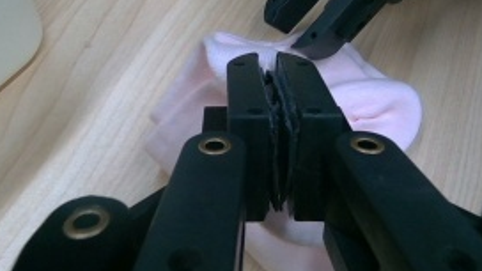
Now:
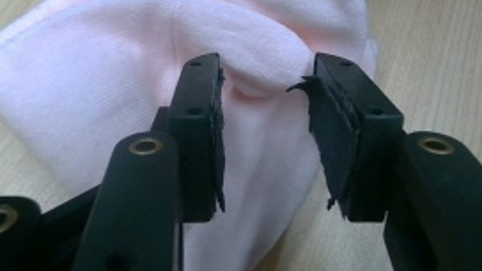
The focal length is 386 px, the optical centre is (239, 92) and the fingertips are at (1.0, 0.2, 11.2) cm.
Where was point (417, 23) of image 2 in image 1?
[448, 93]
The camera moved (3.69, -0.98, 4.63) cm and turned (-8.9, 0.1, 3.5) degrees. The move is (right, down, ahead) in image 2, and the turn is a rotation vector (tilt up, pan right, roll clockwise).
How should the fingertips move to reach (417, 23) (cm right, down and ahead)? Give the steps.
Same point in image 1: (448, 93)
Lens distortion: small
With the camera's turn undone = (448, 93) rotated by (8.9, -0.1, -3.5) degrees = (448, 20)
Shift in x = 448 − 417 = 31 px
Pixels from centre = 448 − 239 = 209 px
Depth = (focal length × move right − pixels from centre × move ahead) ÷ shift = (386 × 3.69 − 209 × 4.63) ÷ 31 = (1424.34 − 967.67) ÷ 31 = 456.67 ÷ 31 = 14.7 cm
Right of the camera = (x − centre x) × depth ÷ focal length = (417 − 239) × 14.7 ÷ 386 = 6.8 cm
Down from the camera = (y − centre y) × depth ÷ focal length = (23 − 92) × 14.7 ÷ 386 = -2.6 cm
From the fingertips = (right, down, depth) − fingertips = (6.8, -2.6, 14.7) − (1.0, 0.2, 11.2) = (5.8, -2.8, 3.5) cm
Is that point where the fingertips would close? no
